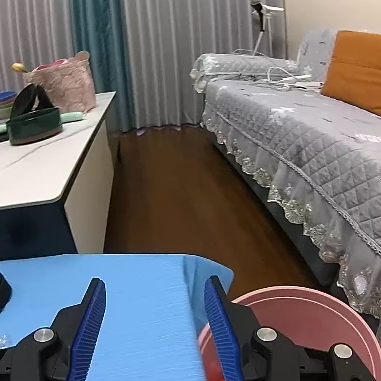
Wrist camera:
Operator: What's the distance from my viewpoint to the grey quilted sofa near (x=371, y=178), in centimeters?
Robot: ~42.4 cm
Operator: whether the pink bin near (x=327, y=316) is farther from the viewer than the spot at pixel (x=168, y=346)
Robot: Yes
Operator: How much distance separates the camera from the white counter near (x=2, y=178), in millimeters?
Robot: ~354 mm
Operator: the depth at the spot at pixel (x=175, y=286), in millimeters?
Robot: ~299 mm
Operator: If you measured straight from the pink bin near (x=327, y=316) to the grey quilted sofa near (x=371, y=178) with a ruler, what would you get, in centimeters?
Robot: ~27.2 cm
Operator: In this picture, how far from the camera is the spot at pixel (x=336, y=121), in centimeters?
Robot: ~65.0 cm
